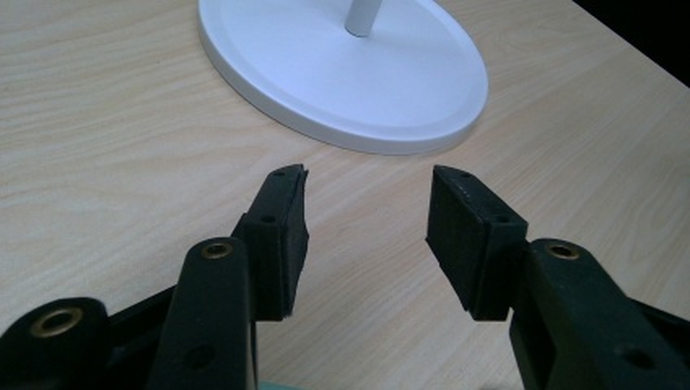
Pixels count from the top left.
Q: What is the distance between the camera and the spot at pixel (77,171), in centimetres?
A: The image puts the spot at pixel (77,171) at a depth of 14.9 centimeters.
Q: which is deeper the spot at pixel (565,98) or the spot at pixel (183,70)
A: Of the spot at pixel (565,98) and the spot at pixel (183,70), the camera is farther from the spot at pixel (565,98).
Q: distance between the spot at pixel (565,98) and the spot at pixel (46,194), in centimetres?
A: From the spot at pixel (565,98) to the spot at pixel (46,194) it is 37.1 centimeters.
